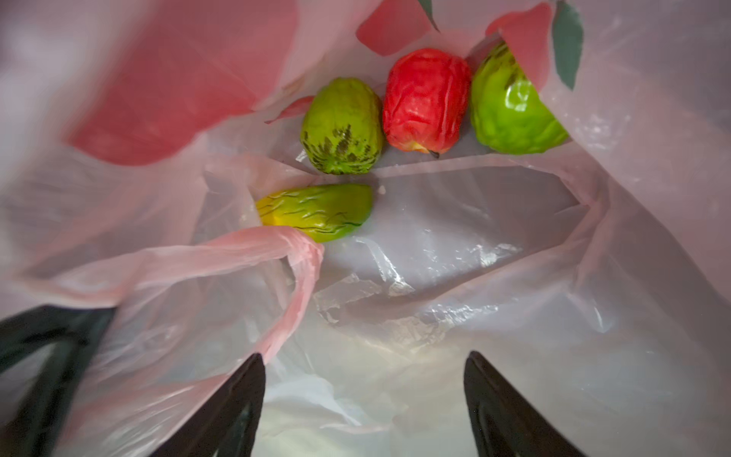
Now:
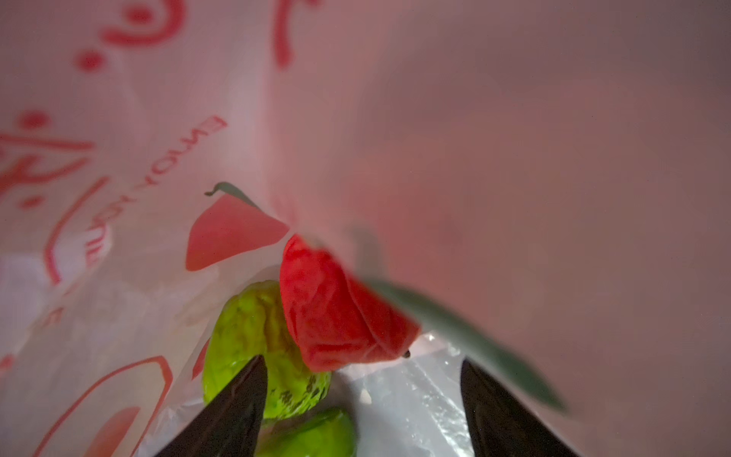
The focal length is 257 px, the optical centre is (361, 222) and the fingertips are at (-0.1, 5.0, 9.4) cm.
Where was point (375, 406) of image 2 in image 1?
[388, 195]
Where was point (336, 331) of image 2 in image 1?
[429, 110]
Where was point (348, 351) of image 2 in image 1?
[426, 126]
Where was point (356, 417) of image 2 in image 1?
[373, 199]
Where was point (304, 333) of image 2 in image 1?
[407, 105]
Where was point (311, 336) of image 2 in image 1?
[412, 108]
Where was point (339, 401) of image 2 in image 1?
[368, 184]
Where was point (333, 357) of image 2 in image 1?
[416, 126]
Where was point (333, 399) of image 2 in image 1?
[366, 181]
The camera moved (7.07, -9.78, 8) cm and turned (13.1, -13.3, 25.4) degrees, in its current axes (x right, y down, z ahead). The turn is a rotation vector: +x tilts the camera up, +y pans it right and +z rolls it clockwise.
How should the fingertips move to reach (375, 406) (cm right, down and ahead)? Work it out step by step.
Same point in image 1: (388, 195)
Lens distortion: small
With the camera's turn undone = (388, 195) rotated by (-13.1, 13.3, -25.4) degrees = (447, 229)
Shift in y = 229 - 406 = -177 px
Pixels from centre = 229 - 222 = 7 px
Depth = (focal length * move down - pixels from centre * move ahead) / shift = (257 * (-9.78) - 7 * 8) / (-177) = (-2513.46 - 56) / (-177) = -2569.46 / (-177) = 14.5 cm
Right of the camera ≈ 0.8 cm
Down from the camera ≈ 9.7 cm
From the fingertips = (right, down, depth) - fingertips = (0.8, 9.7, 14.5) - (-0.1, 5.0, 9.4) = (0.9, 4.7, 5.1) cm
Between the fingers? no
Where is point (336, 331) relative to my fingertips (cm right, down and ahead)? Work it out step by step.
Same point in image 1: (429, 110)
Lens distortion: small, but non-square pixels can throw off triangulation
Estimated depth ≈ 10.1 cm
Right of the camera ≈ -1.0 cm
Down from the camera ≈ 4.0 cm
From the fingertips = (right, down, depth) - fingertips = (-1.0, 4.0, 10.1) - (-0.1, 5.0, 9.4) = (-0.9, -1.0, 0.7) cm
Between the fingers? maybe
